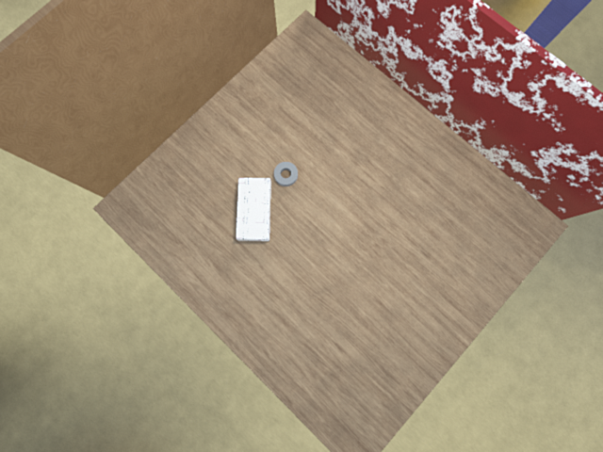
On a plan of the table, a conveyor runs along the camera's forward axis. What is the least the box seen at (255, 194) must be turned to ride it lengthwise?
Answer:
2°
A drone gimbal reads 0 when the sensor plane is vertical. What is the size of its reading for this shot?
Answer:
80°
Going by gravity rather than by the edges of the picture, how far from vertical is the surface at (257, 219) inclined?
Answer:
90°
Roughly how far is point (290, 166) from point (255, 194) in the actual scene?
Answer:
0.14 m
